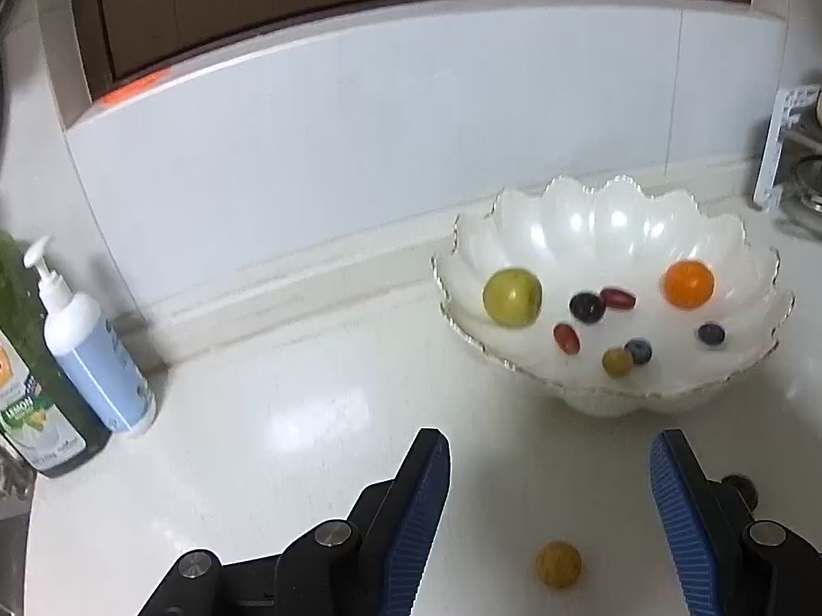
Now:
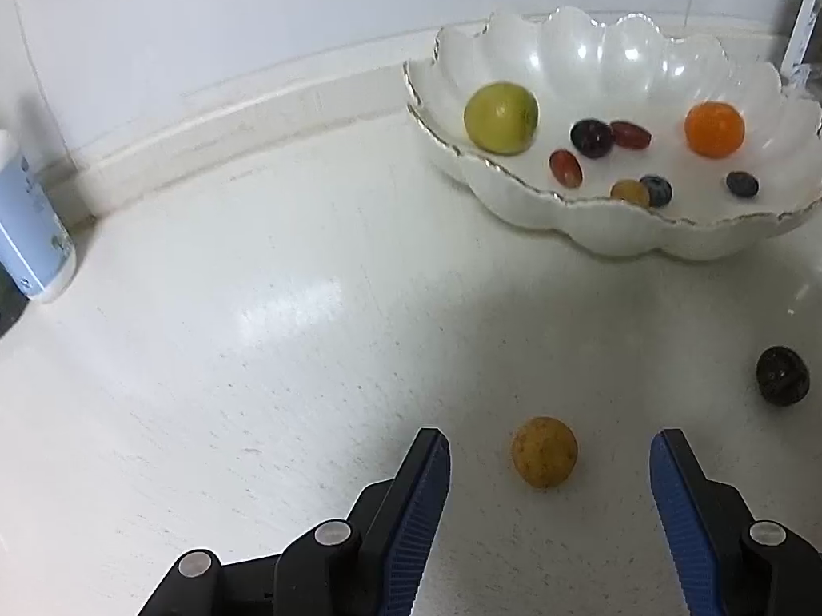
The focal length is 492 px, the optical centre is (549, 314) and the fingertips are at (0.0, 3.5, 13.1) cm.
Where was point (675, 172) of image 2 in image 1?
[655, 329]
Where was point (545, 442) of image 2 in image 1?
[558, 557]
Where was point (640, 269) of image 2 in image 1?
[628, 425]
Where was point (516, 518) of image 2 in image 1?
[536, 609]
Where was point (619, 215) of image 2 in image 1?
[608, 381]
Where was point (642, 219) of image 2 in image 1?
[627, 382]
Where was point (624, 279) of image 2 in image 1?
[615, 435]
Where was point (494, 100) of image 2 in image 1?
[506, 286]
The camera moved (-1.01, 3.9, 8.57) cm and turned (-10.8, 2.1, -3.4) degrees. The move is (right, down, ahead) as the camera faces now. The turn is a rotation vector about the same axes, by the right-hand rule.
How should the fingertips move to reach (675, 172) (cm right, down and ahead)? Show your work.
Same point in image 1: (655, 329)
Lens distortion: too large to triangulate
Depth by eye ≈ 32.4 cm
Right of the camera ≈ 8.8 cm
Down from the camera ≈ -9.9 cm
From the fingertips = (right, down, depth) − fingertips = (8.8, -9.9, 32.4) − (0.0, 3.5, 13.1) = (8.8, -13.4, 19.3) cm
Between the fingers? no
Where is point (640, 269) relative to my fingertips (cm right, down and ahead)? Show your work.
Same point in image 1: (628, 425)
Lens distortion: small
Corrected for the turn = (628, 425) rotated by (10.8, -2.1, 3.4) degrees = (604, 334)
Parallax in y = 334 − 269 = 65 px
Pixels from centre = 334 − 314 = 20 px
Depth = (focal length × move down − pixels from centre × move ahead) ÷ parallax = (492 × 3.9 − 20 × 8.57) ÷ 65 = (1918.8 − 171.4) ÷ 65 = 1747.4 ÷ 65 = 26.9 cm
Right of the camera = (x − centre x) × depth ÷ focal length = (640 − 549) × 26.9 ÷ 492 = 5.0 cm
Down from the camera = (y − centre y) × depth ÷ focal length = (269 − 314) × 26.9 ÷ 492 = -2.5 cm
From the fingertips = (right, down, depth) − fingertips = (5.0, -2.5, 26.9) − (0.0, 3.5, 13.1) = (5.0, -6.0, 13.8) cm
Between the fingers? no
